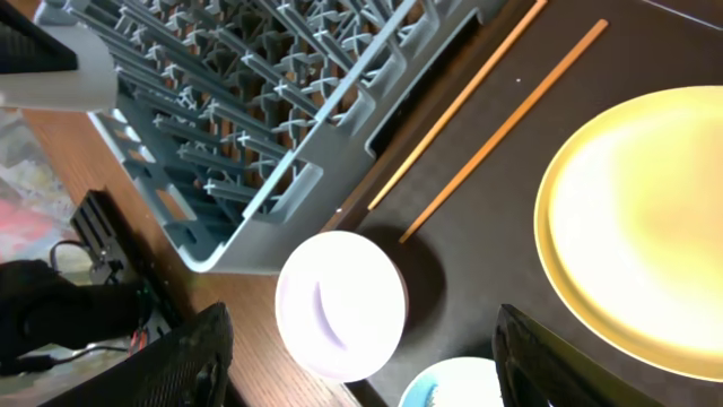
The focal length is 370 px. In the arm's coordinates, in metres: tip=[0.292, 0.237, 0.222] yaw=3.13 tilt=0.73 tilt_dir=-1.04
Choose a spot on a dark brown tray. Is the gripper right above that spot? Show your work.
Dark brown tray: at (486, 260)
Spot straight below the gripper: (475, 291)
Gap right in the image ≈ 0.010 m
Gap up in the image ≈ 0.025 m
Image right, in the arm's axes = (cos(yaw), sin(yaw)) = (cos(3.13), sin(3.13)) = (-1.000, 0.012)
Image up, in the arm's axes = (-sin(yaw), cos(yaw)) = (-0.012, -1.000)
Move = gap right × image right + gap up × image up = 0.010 × (-1.000, 0.012) + 0.025 × (-0.012, -1.000) = (-0.010, -0.025) m
New position = tip + move = (0.292, 0.237) + (-0.010, -0.025) = (0.282, 0.212) m
Length of the move = √((-0.010)² + (-0.025)²) = 0.027 m
Lined up (within 0.02 m)? 0.027 ≥ 0.02, so no
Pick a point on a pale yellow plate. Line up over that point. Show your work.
Pale yellow plate: at (644, 226)
Spot straight below the gripper: (475, 291)
Gap right in the image ≈ 0.117 m
Gap up in the image ≈ 0.047 m
Image right, in the arm's axes = (cos(yaw), sin(yaw)) = (cos(3.13), sin(3.13)) = (-1.000, 0.012)
Image up, in the arm's axes = (-sin(yaw), cos(yaw)) = (-0.012, -1.000)
Move = gap right × image right + gap up × image up = 0.117 × (-1.000, 0.012) + 0.047 × (-0.012, -1.000) = (-0.118, -0.046) m
New position = tip + move = (0.292, 0.237) + (-0.118, -0.046) = (0.174, 0.191) m
Length of the move = √((-0.118)² + (-0.046)²) = 0.127 m
Lined up before moving (within 0.02 m)? 0.127 ≥ 0.02, so no
